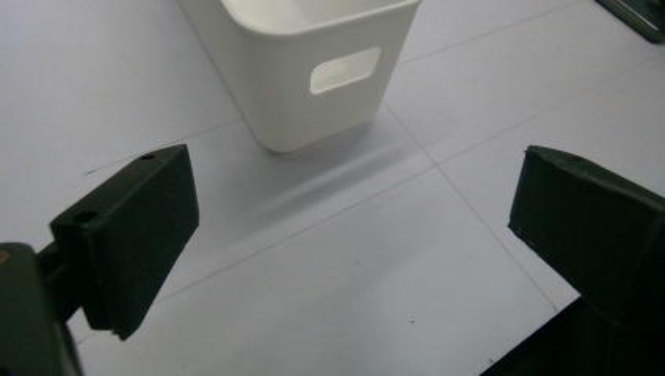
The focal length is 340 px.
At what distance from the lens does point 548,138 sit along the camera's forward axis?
0.25 metres

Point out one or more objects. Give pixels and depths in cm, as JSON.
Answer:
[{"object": "white bin", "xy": [314, 63], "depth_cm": 15.9}]

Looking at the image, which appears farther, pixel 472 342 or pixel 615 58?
pixel 615 58

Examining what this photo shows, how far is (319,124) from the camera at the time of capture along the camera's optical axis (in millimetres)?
207

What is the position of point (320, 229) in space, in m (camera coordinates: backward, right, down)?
(-0.197, -0.007, 0.024)

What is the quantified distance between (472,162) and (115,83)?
0.26 metres

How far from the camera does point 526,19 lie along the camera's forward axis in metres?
0.32

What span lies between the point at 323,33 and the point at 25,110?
21.1 centimetres

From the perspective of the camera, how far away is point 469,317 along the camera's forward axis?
18.0cm

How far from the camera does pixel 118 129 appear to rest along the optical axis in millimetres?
220

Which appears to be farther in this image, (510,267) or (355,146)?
(355,146)

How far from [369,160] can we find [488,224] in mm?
84

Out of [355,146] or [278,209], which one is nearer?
[278,209]

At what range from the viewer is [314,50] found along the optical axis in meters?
0.15

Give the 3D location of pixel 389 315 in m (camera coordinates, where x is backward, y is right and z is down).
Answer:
(-0.176, 0.030, 0.066)

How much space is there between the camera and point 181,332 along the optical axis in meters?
0.16

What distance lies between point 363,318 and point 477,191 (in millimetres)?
112

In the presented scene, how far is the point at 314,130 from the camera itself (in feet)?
0.69
